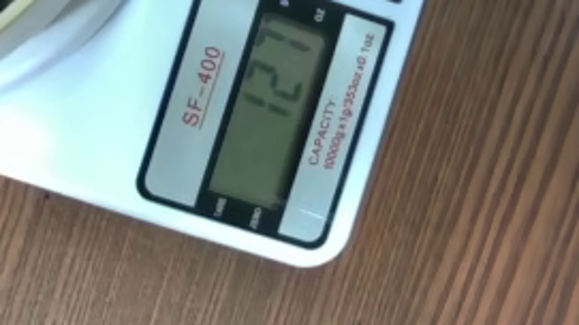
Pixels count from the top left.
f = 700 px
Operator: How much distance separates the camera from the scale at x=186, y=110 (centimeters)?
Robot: Approximately 19 cm.
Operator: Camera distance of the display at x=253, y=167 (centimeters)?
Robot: Approximately 19 cm.
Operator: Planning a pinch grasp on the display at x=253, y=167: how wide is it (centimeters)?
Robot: Approximately 2 cm.
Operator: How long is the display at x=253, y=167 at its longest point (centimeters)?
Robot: Approximately 5 cm.
